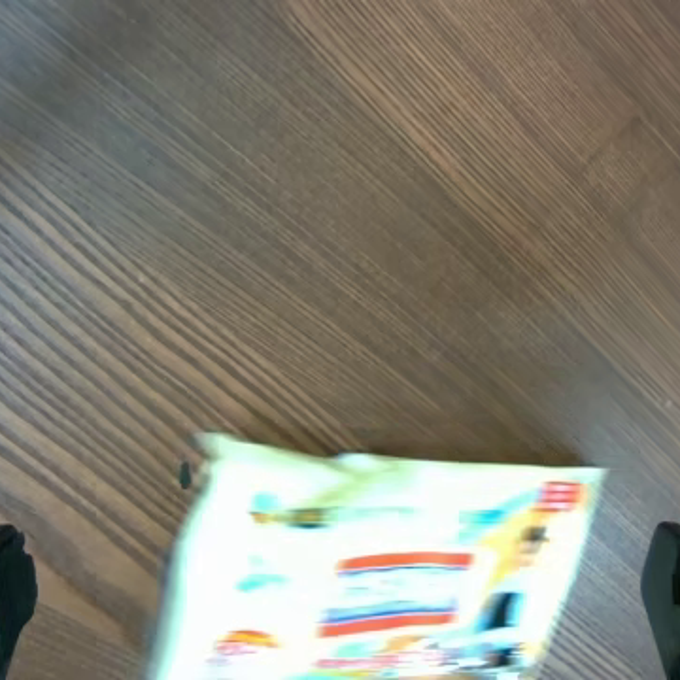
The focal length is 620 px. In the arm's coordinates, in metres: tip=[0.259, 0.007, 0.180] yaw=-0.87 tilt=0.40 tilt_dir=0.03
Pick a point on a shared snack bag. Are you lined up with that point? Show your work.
Shared snack bag: at (373, 565)
Going straight down, the gripper lands at: (228, 355)
Gap right in the picture ~ 0.070 m
Gap up in the picture ~ -0.108 m
Picture right, in the arm's axes = (cos(yaw), sin(yaw)) = (cos(-0.87), sin(-0.87)) = (0.645, -0.764)
Picture up, in the arm's axes = (-sin(yaw), cos(yaw)) = (0.764, 0.645)
Move = gap right * picture right + gap up * picture up = 0.070 * (0.645, -0.764) + (-0.108) * (0.764, 0.645) = (-0.037, -0.123) m
New position = tip + move = (0.259, 0.007) + (-0.037, -0.123) = (0.222, -0.116) m
Length of the move = sqrt((-0.037)**2 + (-0.123)**2) = 0.128 m
Lined up (within 0.02 m)? 0.128 >= 0.02, so no
